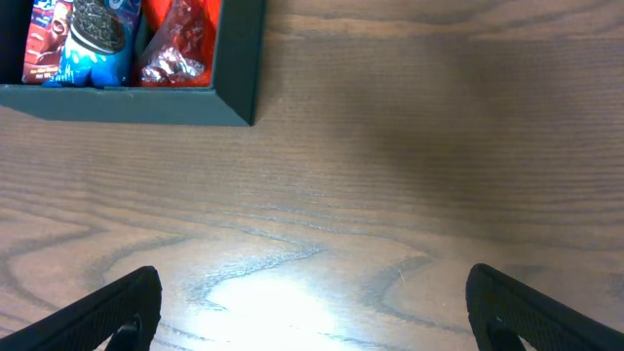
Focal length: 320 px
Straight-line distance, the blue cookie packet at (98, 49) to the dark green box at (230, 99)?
9.7 centimetres
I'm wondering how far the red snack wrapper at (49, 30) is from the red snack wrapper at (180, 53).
11.2 centimetres
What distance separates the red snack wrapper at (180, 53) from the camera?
24.0 centimetres
